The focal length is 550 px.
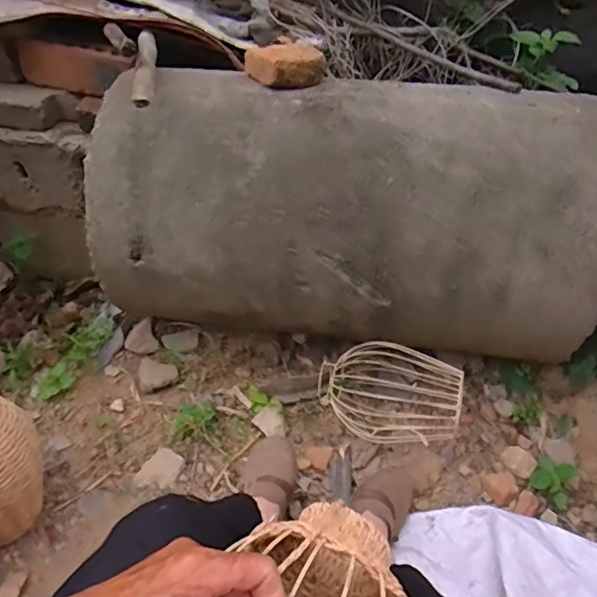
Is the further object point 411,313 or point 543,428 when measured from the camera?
point 543,428

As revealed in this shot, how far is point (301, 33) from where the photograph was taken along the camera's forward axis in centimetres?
128.5

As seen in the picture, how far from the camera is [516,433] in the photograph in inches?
41.74

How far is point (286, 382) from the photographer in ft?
3.478

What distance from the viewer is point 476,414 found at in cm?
108.3

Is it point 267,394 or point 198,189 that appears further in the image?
point 267,394

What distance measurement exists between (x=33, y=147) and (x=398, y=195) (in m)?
0.761

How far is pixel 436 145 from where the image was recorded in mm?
877

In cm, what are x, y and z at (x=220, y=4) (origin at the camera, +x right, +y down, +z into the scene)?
(-19.1, -71.4, 133.4)

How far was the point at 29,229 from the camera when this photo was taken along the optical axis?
129.3 cm

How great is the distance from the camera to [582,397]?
110.1 cm

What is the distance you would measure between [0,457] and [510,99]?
3.176 ft

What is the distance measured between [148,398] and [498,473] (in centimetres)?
67.6

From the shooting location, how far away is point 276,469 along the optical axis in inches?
34.80

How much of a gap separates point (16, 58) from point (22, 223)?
1.204 feet

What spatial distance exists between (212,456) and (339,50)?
94.2 centimetres

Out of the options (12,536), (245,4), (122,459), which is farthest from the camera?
(245,4)

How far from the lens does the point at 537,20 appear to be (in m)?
1.499

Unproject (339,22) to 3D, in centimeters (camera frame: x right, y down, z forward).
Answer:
(10.1, -68.6, 136.2)

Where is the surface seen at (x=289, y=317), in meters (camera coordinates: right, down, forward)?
(-0.018, 0.037, 1.038)

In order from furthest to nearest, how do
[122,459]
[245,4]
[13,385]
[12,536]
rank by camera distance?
[245,4]
[13,385]
[122,459]
[12,536]

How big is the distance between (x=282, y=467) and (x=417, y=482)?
256 millimetres

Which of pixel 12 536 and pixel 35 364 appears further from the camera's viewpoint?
pixel 35 364
